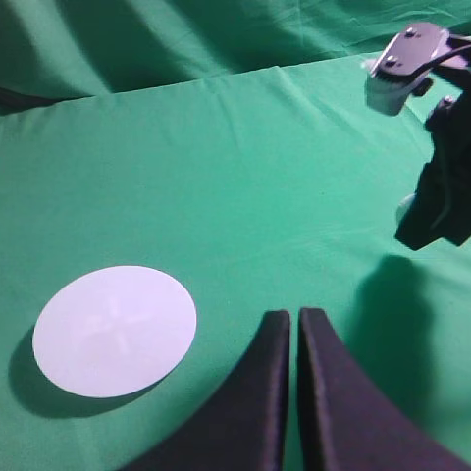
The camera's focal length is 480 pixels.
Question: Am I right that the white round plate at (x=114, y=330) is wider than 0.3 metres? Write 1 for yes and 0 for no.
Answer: 0

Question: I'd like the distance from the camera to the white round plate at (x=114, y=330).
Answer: 372 millimetres.

